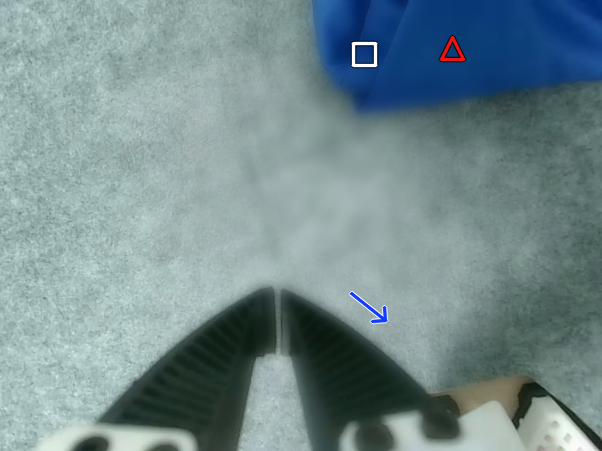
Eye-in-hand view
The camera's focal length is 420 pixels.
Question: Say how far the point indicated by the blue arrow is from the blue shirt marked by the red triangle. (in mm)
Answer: 141 mm

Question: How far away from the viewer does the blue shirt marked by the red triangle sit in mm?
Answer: 179 mm

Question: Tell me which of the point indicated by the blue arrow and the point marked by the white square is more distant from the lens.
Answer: the point indicated by the blue arrow

